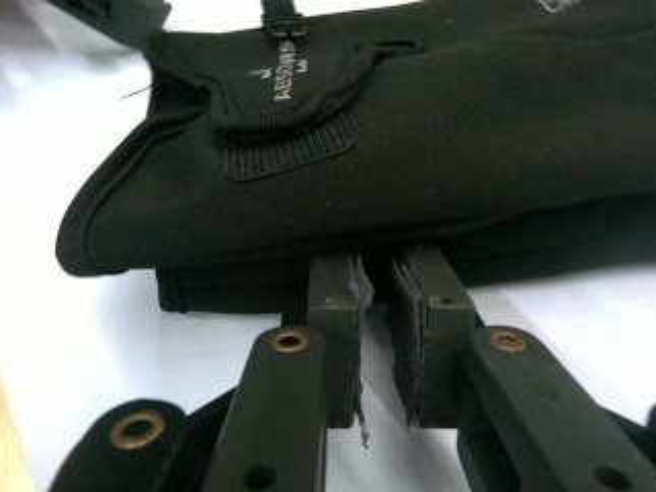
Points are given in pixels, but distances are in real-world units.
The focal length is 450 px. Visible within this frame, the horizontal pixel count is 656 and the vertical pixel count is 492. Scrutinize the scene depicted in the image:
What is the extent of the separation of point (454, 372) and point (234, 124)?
63mm

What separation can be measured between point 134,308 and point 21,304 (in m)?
0.042

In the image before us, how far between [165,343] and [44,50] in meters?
0.154

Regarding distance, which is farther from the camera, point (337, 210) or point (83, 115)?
point (83, 115)

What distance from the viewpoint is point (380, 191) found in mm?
89

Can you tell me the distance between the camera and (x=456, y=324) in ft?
0.240

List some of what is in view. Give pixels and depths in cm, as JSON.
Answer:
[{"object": "black gloves", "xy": [474, 134], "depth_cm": 9.4}]

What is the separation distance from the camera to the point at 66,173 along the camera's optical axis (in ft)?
0.504

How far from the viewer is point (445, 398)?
2.99 inches

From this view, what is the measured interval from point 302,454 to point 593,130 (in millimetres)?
87

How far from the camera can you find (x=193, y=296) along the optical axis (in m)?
0.105

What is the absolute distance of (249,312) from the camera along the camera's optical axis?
0.347ft

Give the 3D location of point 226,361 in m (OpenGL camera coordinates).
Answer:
(-0.023, -0.026, -0.099)

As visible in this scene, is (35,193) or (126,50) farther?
(126,50)

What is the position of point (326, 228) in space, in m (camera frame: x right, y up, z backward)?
(0.000, 0.003, -0.088)

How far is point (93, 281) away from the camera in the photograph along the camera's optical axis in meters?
0.132

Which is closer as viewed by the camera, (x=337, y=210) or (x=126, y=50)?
(x=337, y=210)

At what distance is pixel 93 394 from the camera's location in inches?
4.59
